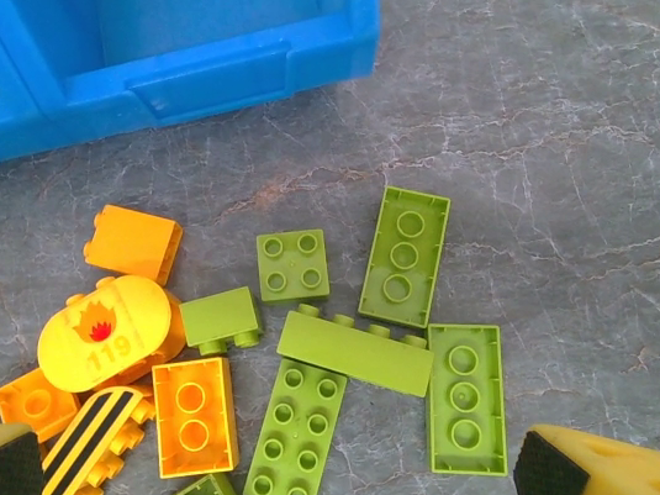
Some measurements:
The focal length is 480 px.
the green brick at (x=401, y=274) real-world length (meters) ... 0.064
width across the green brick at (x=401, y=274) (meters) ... 0.032
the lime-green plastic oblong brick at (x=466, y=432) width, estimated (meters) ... 0.034
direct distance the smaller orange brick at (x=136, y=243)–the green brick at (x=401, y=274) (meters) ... 0.129
